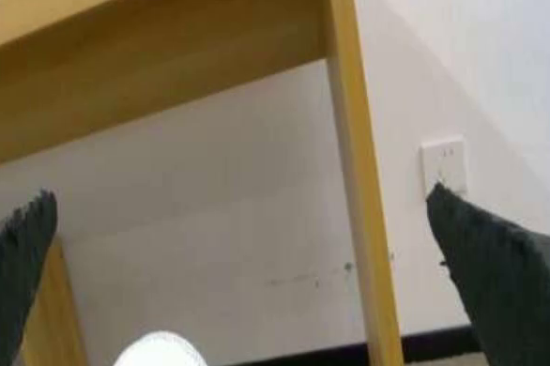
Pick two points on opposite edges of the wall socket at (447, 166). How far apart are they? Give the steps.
Actual size ≈ 9.6 cm
Edge pixels: (419, 168), (465, 165)
Apparent size = √((465 − 419)² + (168 − 165)²) = 46 px
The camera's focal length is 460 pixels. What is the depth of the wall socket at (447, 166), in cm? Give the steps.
Depth = focal length × actual size ÷ apparent size = 460 × 9.6 ÷ 46 = 96.0 cm
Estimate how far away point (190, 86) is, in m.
0.995
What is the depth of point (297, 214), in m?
1.097
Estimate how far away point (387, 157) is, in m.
1.030
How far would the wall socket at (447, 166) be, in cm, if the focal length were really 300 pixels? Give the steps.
Depth = focal length × actual size ÷ apparent size = 300 × 9.6 ÷ 46 = 62.6 cm
